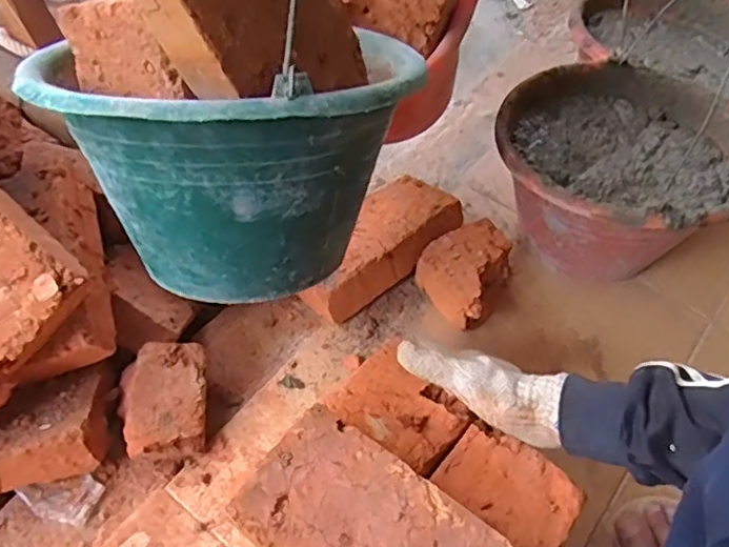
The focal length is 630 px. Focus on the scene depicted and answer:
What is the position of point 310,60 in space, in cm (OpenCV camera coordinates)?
(-3.3, -13.2, 39.3)

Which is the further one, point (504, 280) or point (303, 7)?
point (504, 280)

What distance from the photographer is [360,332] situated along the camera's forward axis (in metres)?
0.672

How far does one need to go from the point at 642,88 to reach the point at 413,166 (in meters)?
0.284

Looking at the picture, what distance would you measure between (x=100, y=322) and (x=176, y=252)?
16.9 cm

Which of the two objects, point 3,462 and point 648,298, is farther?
point 648,298

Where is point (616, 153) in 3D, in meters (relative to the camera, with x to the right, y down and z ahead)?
(0.257, -0.123, 0.647)

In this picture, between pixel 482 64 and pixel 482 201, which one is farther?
pixel 482 64

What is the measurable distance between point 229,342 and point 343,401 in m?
0.204

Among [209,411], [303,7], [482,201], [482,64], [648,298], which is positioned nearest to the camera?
[303,7]

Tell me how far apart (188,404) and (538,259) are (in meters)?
0.407

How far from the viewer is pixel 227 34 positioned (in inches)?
13.32

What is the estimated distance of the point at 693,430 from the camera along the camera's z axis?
41.4 centimetres

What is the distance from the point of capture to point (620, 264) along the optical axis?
2.166 feet

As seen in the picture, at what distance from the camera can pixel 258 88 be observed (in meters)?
0.363

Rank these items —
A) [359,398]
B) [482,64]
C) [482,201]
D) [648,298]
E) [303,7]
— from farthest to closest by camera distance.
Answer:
[482,64]
[482,201]
[648,298]
[359,398]
[303,7]

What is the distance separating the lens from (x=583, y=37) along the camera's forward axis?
71.4 centimetres

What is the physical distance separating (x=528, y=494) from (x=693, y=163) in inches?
15.04

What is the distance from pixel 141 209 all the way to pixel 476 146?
530 millimetres

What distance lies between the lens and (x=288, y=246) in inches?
17.64

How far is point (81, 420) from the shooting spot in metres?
0.563

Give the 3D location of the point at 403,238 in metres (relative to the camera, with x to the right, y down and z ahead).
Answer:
(0.041, -0.037, 0.674)

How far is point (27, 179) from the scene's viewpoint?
59.5 centimetres
